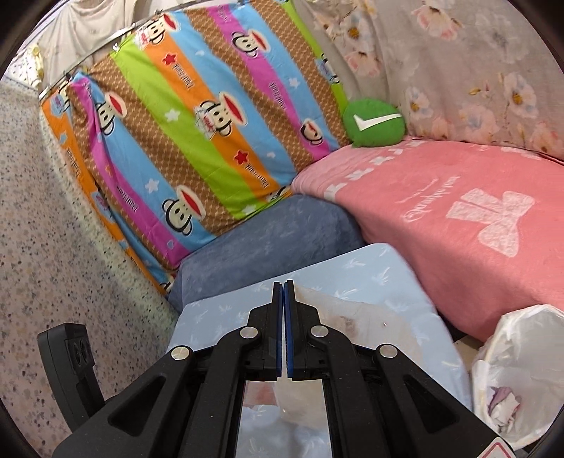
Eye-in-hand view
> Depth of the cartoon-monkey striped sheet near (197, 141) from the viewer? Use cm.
82 centimeters.
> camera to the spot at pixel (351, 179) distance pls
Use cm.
81 centimeters.
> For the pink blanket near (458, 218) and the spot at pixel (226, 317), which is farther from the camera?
The spot at pixel (226, 317).
